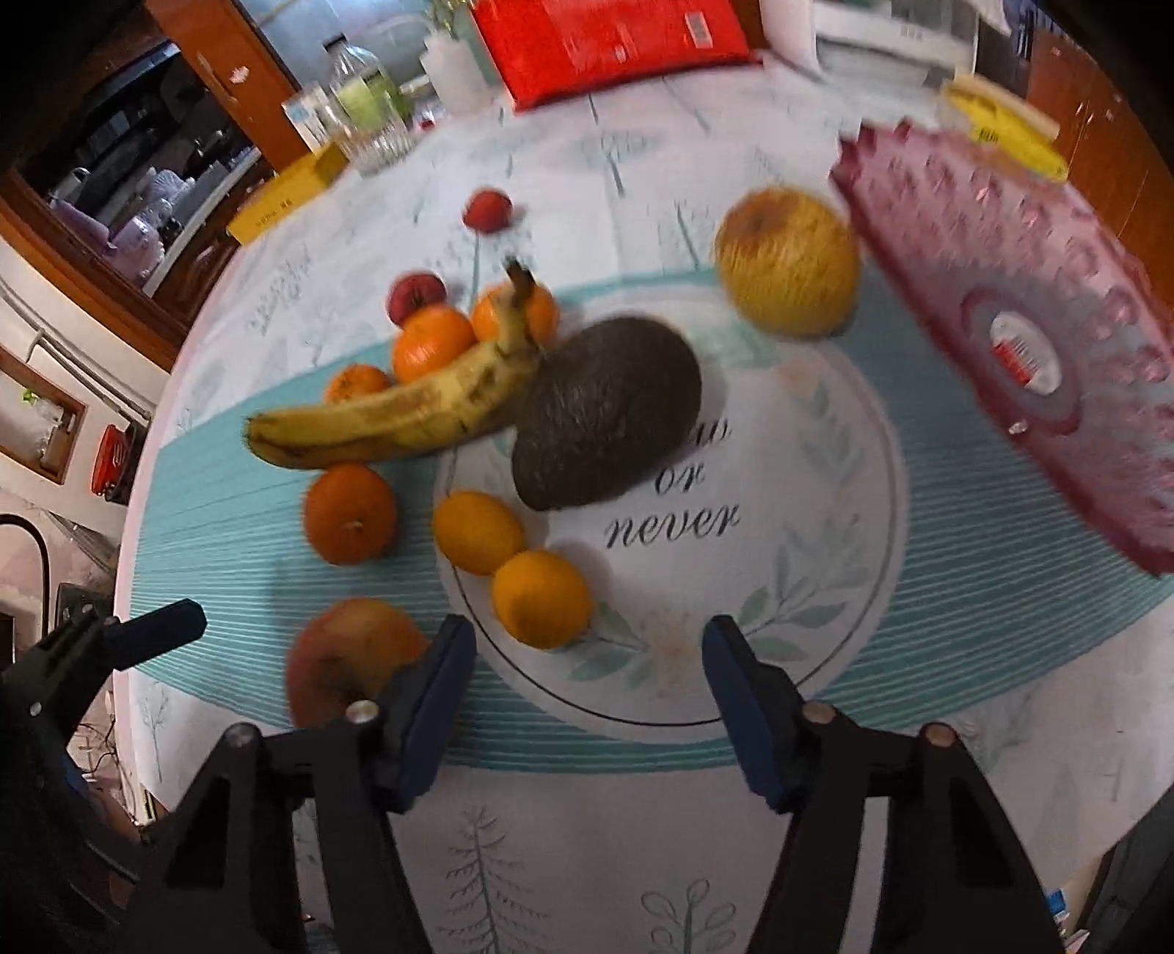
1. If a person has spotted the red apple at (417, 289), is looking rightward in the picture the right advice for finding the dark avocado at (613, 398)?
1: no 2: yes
2
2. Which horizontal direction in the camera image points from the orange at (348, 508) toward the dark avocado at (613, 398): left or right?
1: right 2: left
1
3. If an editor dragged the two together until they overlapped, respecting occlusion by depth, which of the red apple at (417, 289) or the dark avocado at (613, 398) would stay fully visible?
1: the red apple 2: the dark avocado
2
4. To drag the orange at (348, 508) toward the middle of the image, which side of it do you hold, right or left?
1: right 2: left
1
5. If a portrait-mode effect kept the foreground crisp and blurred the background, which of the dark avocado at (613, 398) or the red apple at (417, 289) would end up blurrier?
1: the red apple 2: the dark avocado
1
